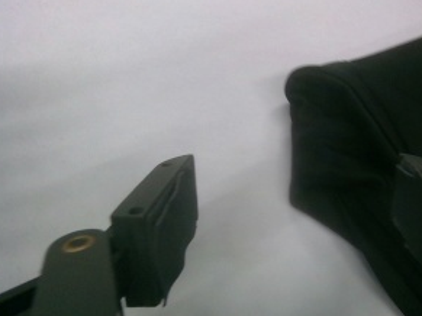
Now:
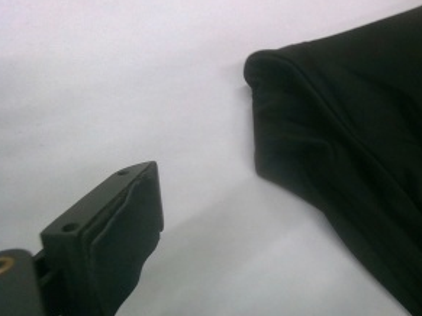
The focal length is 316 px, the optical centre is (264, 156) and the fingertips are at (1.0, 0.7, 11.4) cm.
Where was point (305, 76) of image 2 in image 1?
[354, 92]
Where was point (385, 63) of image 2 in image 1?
out of view
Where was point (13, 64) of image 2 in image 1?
[38, 71]
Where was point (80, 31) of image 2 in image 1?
[108, 36]
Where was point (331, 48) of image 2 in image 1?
[377, 65]
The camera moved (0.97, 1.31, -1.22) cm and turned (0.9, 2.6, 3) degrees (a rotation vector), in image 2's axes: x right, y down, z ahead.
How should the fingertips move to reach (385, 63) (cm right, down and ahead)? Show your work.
Same point in image 1: out of view, so can't triangulate
Estimated depth ≈ 17.2 cm
Right of the camera = (x - centre x) · depth / focal length = (385 - 264) · 17.2 / 316 = 6.6 cm
Down from the camera = (y - centre y) · depth / focal length = (63 - 156) · 17.2 / 316 = -5.1 cm
From the fingertips = (right, down, depth) - fingertips = (6.6, -5.1, 17.2) - (1.0, 0.7, 11.4) = (5.6, -5.8, 5.8) cm
Would the fingertips close on that exact spot? no
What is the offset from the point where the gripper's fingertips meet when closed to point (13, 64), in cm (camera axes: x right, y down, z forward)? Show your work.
Same point in image 1: (38, 71)
Lens distortion: small
Corrected for the turn = (38, 71) rotated by (-0.9, -2.6, -3) degrees = (12, 86)
Shift in y = 86 - 64 = 22 px
Pixels from centre = 86 - 156 = -70 px
Depth = (focal length · move down - pixels from centre · move ahead) / shift = (316 · 1.31 - (-70) · (-1.22)) / 22 = (413.96 - 85.4) / 22 = 328.56 / 22 = 14.9 cm
Right of the camera = (x - centre x) · depth / focal length = (13 - 264) · 14.9 / 316 = -11.8 cm
Down from the camera = (y - centre y) · depth / focal length = (64 - 156) · 14.9 / 316 = -4.3 cm
From the fingertips = (right, down, depth) - fingertips = (-11.8, -4.3, 14.9) - (1.0, 0.7, 11.4) = (-12.8, -5.0, 3.5) cm
Would the fingertips close on that exact spot? no
